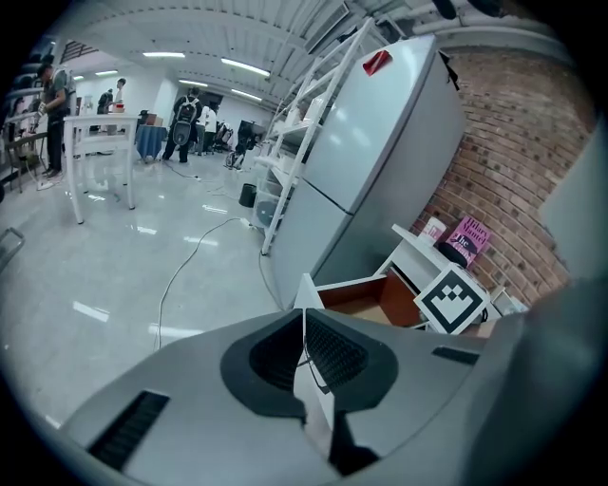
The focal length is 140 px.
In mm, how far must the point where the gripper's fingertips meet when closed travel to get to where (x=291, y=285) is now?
676

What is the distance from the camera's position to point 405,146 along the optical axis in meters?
0.387

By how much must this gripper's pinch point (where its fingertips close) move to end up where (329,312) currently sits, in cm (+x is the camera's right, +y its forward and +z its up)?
(1.2, -1.2, 0.1)

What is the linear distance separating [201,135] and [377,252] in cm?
468.5

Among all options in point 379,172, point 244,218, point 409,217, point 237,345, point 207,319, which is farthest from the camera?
point 244,218

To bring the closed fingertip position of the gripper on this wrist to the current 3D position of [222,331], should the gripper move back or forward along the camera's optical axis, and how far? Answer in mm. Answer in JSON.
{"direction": "back", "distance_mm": 42}

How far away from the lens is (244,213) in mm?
1610

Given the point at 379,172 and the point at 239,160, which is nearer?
the point at 379,172

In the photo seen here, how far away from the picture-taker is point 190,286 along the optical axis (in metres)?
0.682

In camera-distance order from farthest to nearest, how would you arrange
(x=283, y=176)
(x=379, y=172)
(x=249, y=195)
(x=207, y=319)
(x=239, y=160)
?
(x=239, y=160), (x=249, y=195), (x=283, y=176), (x=207, y=319), (x=379, y=172)

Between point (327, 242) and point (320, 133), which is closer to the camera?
point (327, 242)

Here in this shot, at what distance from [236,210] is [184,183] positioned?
963 millimetres

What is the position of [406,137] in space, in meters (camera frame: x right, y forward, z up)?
(0.357, 0.365, 0.359)

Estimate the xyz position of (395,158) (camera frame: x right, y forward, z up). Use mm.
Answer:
(326, 409, 287)

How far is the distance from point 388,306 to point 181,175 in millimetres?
2853

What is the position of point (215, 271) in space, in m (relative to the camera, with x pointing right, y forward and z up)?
(-0.565, 0.840, -0.201)

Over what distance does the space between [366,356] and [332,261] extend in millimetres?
592

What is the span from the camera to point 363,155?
433 millimetres

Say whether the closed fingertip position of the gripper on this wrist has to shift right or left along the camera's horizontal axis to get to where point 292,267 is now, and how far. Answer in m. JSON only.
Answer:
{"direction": "left", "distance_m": 0.063}

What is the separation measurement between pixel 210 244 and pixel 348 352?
3.917 ft

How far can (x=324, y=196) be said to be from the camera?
593mm

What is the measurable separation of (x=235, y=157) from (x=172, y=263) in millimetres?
3617

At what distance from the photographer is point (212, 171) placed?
2.397 m

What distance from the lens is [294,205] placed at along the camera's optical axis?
0.854m

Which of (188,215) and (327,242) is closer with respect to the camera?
(327,242)

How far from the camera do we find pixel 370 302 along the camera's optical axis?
43.0 centimetres

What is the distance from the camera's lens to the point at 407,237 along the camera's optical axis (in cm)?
29.6
